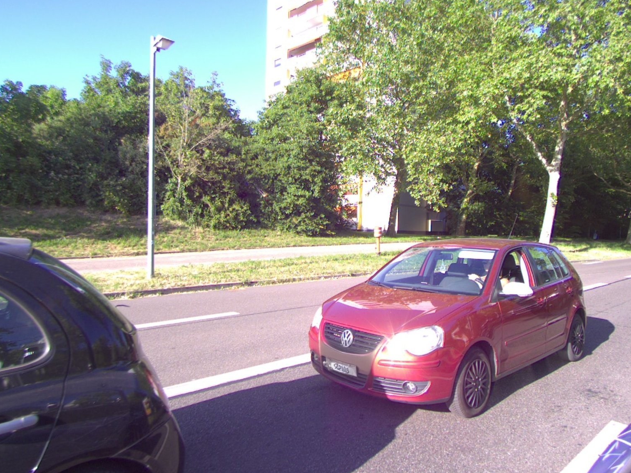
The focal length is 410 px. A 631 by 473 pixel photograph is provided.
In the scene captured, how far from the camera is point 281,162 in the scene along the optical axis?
2400cm

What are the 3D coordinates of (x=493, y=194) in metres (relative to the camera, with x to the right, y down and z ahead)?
(19.00, -4.36, 45.16)

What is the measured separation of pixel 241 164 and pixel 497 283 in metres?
20.9

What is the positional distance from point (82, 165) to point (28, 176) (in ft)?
7.81

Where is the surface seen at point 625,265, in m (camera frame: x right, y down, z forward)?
(14.08, 1.26, 19.45)

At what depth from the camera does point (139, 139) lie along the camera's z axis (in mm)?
22065

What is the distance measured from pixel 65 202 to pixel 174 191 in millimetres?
5022

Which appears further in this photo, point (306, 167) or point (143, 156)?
point (306, 167)

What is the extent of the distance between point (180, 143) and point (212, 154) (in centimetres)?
180

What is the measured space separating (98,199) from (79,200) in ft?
2.98

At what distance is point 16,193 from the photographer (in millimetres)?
18399

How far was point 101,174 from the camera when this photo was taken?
20.2m

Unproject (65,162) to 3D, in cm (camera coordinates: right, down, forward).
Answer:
(-1215, -346, 1956)

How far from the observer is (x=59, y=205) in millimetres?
19015

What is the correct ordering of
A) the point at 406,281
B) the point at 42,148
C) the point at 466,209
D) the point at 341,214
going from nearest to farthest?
1. the point at 406,281
2. the point at 42,148
3. the point at 341,214
4. the point at 466,209

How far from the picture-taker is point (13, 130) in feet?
60.1

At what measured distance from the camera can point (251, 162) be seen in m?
23.9

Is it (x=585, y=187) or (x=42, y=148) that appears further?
(x=585, y=187)

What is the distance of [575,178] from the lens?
4487 centimetres

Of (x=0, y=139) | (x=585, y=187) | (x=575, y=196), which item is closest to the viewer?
(x=0, y=139)

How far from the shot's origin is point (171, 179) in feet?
67.8

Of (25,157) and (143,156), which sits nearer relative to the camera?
(25,157)

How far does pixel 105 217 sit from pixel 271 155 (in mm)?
10180
